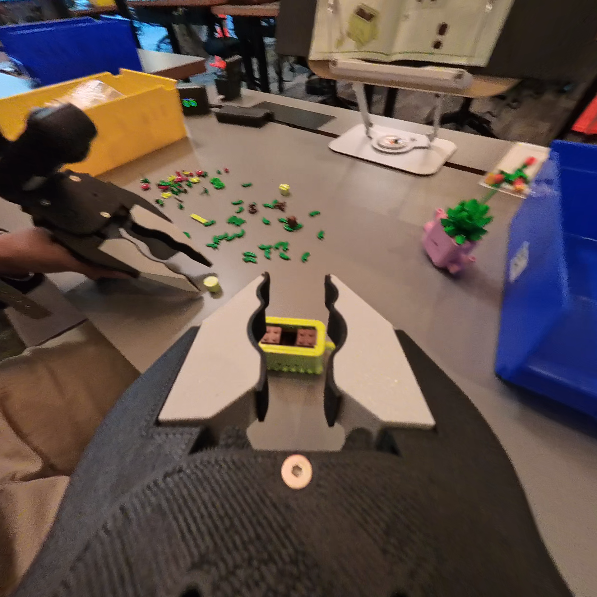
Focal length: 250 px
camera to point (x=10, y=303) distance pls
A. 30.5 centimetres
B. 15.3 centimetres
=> A. 30.5 centimetres
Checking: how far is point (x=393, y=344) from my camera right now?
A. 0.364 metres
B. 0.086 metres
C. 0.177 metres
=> B. 0.086 metres
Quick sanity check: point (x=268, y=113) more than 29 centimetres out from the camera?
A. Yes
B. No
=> A. Yes
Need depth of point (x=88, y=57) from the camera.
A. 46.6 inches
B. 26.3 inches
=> B. 26.3 inches
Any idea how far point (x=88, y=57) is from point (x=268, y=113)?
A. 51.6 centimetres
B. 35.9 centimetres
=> A. 51.6 centimetres
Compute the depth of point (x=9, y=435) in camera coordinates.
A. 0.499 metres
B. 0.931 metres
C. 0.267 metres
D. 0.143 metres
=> C. 0.267 metres
